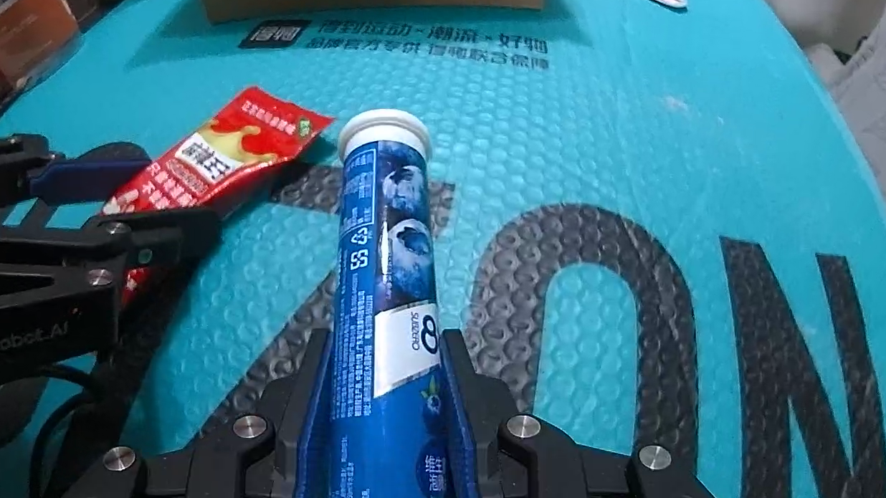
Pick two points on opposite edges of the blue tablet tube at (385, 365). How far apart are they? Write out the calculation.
True size ≈ 2.7 cm
Edges: (329, 365), (442, 366)
Apparent size = sqrt((442 - 329)^2 + (366 - 365)^2) = 113 px
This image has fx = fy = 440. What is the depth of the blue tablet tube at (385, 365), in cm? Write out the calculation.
Distance = focal length * true size / apparent size = 440 * 2.7 / 113 = 10.5 cm
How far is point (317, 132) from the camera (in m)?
0.170
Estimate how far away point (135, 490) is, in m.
0.057
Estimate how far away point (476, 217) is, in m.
0.154
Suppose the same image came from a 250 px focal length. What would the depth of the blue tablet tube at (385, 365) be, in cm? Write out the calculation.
Distance = focal length * true size / apparent size = 250 * 2.7 / 113 = 6.0 cm
